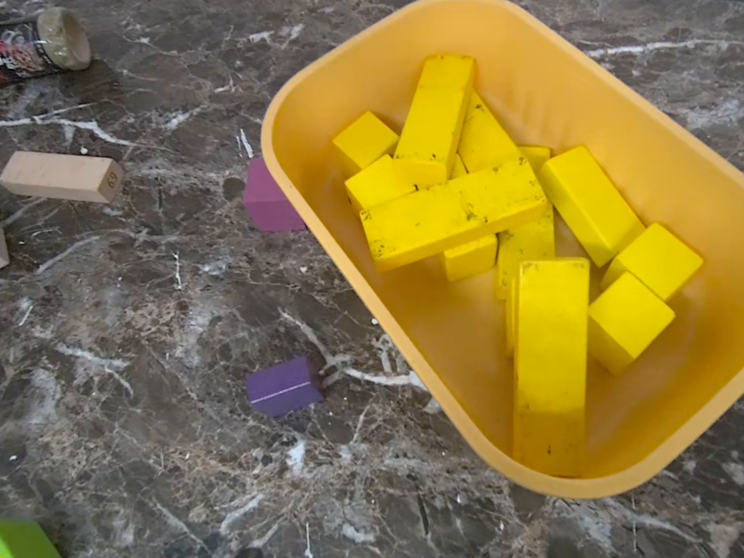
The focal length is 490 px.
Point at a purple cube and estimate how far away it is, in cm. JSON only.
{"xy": [284, 388], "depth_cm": 23.1}
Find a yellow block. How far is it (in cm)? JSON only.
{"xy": [579, 188], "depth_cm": 26.4}
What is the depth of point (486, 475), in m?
0.235
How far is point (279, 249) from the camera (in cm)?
30.0
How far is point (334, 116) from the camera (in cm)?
29.3
